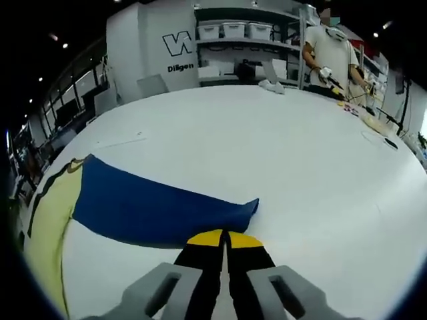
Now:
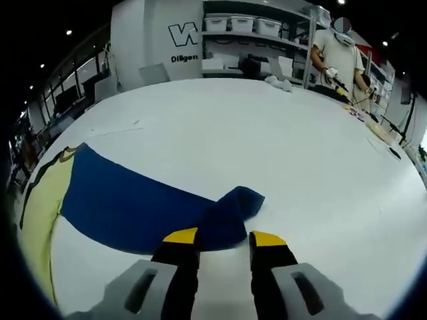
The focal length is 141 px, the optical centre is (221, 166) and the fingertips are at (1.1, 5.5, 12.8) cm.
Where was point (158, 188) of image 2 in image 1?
[168, 191]
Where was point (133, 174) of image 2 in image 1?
[142, 180]
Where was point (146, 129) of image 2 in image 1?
[149, 138]
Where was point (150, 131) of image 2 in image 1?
[153, 141]
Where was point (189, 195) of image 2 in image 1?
[200, 196]
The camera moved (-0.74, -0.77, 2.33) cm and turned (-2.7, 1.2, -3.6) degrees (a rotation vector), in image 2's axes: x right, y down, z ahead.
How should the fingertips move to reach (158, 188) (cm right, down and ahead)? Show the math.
Same point in image 1: (168, 191)
Lens distortion: small
Without the rotation = (168, 191) rotated by (2.7, -1.2, 3.6) degrees = (164, 181)
Disparity in y = 181 - 188 = -7 px, too small to triangulate
Depth: about 15.6 cm
Right of the camera: about -7.5 cm
Down from the camera: about 2.6 cm
Offset = (right, down, depth) - fingertips = (-7.5, 2.6, 15.6) - (1.1, 5.5, 12.8) = (-8.6, -2.9, 2.8) cm
Between the fingers? no
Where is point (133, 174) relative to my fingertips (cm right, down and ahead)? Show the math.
Same point in image 1: (142, 180)
Lens distortion: too large to triangulate
Depth: about 17.2 cm
Right of the camera: about -12.5 cm
Down from the camera: about 1.1 cm
Offset = (right, down, depth) - fingertips = (-12.5, 1.1, 17.2) - (1.1, 5.5, 12.8) = (-13.6, -4.4, 4.4) cm
Between the fingers? no
